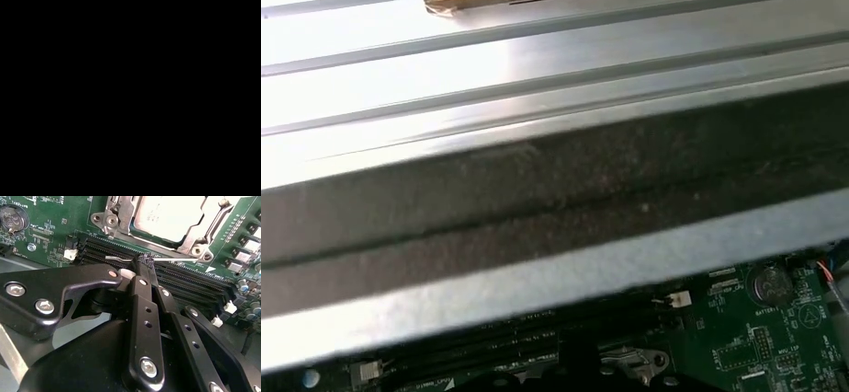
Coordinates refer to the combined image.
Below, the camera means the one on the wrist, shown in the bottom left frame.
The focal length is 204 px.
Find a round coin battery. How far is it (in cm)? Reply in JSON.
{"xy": [14, 218], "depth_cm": 16.3}
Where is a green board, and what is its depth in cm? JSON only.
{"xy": [59, 210], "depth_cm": 15.9}
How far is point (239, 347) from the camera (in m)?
0.191
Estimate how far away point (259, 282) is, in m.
0.174
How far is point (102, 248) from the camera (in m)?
0.171
